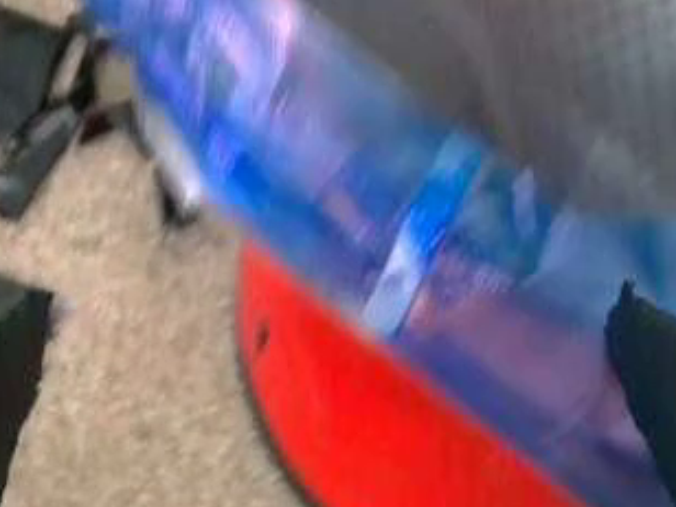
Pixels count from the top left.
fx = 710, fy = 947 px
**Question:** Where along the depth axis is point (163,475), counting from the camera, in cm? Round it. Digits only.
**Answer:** 28

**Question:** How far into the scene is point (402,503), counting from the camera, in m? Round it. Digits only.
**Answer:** 0.26

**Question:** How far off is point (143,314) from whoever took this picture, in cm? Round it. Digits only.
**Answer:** 31

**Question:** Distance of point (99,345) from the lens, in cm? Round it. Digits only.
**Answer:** 30

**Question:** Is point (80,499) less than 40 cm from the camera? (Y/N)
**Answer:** Y

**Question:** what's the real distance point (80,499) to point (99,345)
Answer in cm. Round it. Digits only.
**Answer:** 5

